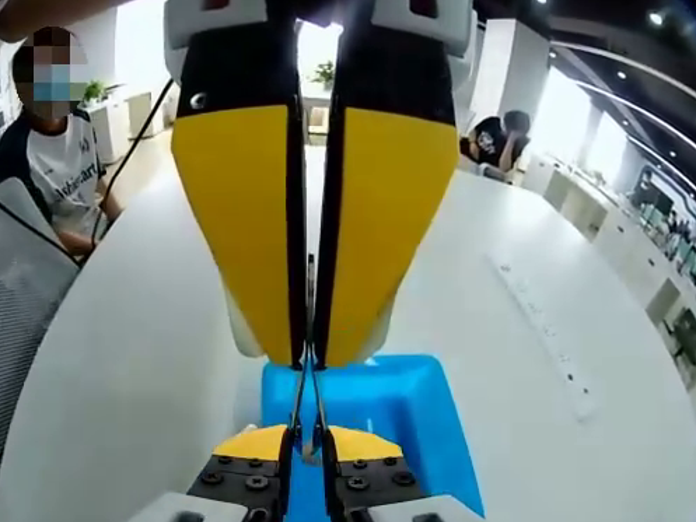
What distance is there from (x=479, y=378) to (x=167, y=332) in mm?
296

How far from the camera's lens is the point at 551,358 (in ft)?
0.945

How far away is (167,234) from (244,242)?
0.366m

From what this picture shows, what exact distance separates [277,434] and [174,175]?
22.17 inches

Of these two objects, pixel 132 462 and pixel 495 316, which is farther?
pixel 495 316

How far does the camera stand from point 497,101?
3.076 meters

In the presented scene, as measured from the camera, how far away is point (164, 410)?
16.7 cm

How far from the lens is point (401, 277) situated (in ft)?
0.168

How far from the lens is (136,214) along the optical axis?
14.39 inches

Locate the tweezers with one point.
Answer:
[319,412]

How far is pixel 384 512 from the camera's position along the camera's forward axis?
50 millimetres

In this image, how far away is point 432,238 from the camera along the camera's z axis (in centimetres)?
44.5

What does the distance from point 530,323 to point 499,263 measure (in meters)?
0.127

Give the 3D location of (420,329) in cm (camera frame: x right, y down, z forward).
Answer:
(7.5, 6.8, 28.9)

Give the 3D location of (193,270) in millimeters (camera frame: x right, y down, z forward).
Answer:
(-168, 8, 293)

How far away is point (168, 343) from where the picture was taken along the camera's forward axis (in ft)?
0.703

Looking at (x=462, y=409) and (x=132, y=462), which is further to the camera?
(x=462, y=409)

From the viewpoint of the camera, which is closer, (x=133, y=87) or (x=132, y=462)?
(x=132, y=462)
